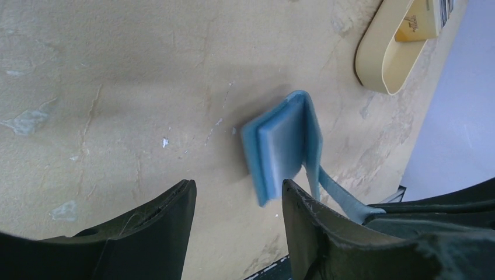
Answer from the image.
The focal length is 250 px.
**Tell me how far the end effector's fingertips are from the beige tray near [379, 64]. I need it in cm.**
roughly 27.7 centimetres

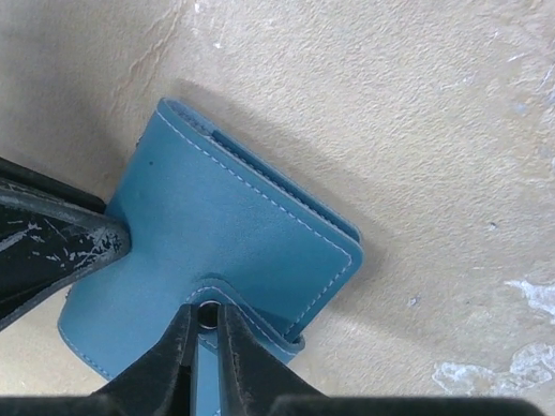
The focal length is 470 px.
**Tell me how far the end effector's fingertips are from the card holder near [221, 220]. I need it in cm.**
roughly 3.0 centimetres

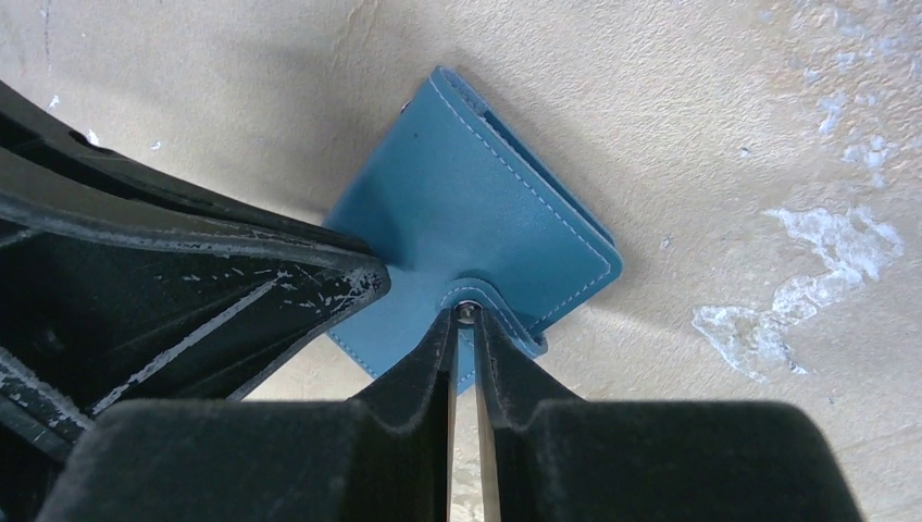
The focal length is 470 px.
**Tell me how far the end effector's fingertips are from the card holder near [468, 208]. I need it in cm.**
roughly 3.5 centimetres

